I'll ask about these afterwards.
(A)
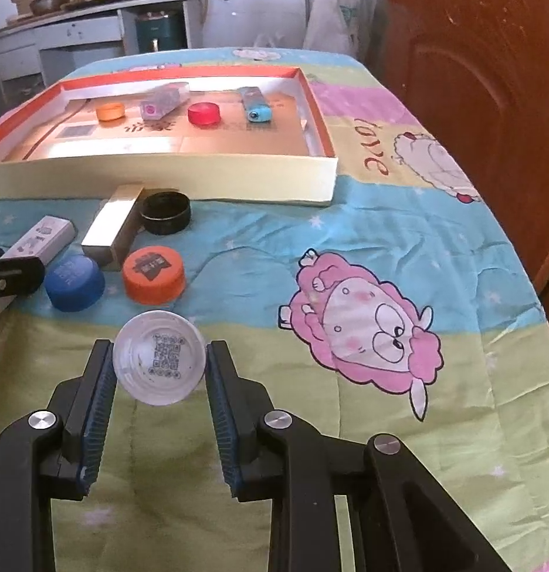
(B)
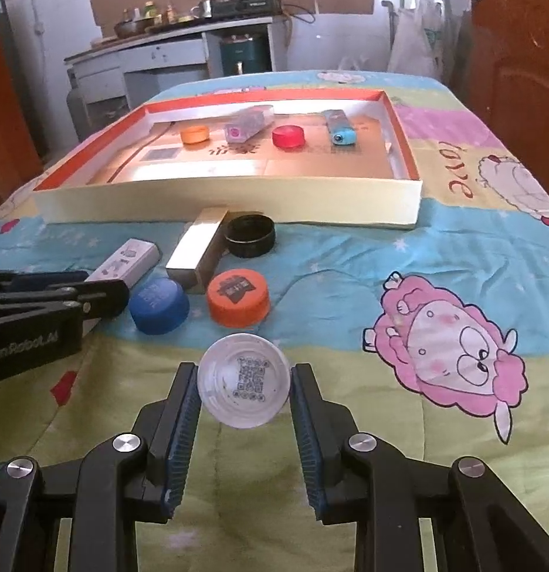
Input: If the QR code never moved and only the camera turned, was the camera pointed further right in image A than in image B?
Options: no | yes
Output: yes
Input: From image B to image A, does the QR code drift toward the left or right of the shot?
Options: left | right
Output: left
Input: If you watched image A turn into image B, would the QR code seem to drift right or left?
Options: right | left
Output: right
